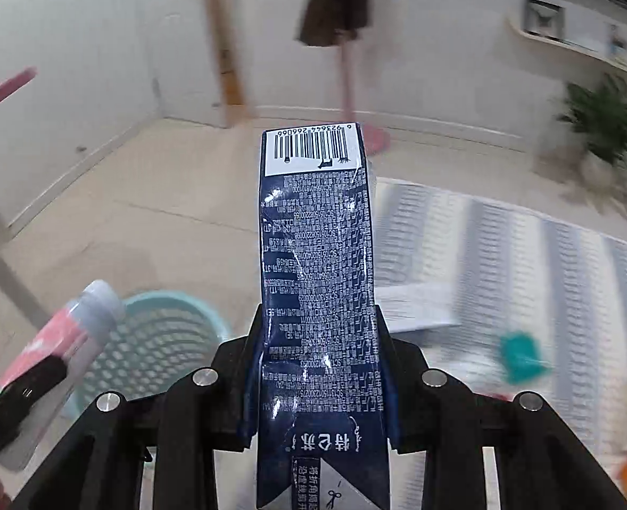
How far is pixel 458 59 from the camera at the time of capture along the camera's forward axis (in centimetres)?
119.1

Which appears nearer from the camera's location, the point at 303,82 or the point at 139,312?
the point at 139,312

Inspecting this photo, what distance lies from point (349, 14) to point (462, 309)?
1.20m

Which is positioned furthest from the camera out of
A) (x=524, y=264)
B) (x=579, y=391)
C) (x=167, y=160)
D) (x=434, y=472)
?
(x=167, y=160)

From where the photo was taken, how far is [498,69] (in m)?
1.13

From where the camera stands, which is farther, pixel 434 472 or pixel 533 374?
pixel 533 374

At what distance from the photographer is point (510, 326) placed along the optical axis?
0.999 feet

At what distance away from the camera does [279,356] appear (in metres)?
0.09

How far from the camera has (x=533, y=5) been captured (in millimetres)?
844

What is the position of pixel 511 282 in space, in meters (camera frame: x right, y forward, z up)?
(0.237, 0.343, -0.036)

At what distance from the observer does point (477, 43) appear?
3.598 ft

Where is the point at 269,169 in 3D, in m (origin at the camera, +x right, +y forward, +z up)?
(-0.015, 0.106, 0.028)

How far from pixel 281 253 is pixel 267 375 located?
36mm

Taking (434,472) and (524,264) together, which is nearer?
(434,472)

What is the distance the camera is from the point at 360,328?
0.09m

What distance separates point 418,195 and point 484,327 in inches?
8.73

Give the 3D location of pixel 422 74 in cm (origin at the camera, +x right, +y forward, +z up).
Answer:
(50.7, 131.1, 83.8)

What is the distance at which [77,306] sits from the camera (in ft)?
0.62

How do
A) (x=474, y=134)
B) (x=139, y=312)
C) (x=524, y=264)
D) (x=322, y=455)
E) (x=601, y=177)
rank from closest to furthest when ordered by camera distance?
(x=322, y=455), (x=524, y=264), (x=139, y=312), (x=601, y=177), (x=474, y=134)

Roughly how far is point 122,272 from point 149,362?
2.045ft

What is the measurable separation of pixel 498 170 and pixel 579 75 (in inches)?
25.66

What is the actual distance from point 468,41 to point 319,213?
60.04 inches

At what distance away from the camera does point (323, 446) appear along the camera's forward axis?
0.08m
